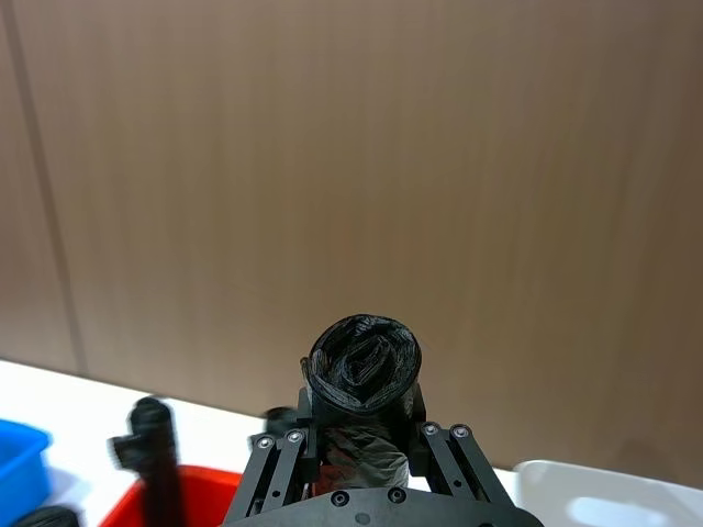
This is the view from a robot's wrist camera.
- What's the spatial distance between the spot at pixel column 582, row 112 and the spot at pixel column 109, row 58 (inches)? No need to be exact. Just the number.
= 20
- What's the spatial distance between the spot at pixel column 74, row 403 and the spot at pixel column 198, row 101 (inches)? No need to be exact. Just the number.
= 18
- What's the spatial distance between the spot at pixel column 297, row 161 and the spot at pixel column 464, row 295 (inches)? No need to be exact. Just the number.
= 9
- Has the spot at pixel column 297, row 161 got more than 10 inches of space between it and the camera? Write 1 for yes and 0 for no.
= 1
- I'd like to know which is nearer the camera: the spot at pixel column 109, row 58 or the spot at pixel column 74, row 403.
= spot at pixel column 109, row 58
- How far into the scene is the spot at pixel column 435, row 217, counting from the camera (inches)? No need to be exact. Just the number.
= 18
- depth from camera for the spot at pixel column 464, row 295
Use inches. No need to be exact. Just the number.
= 18
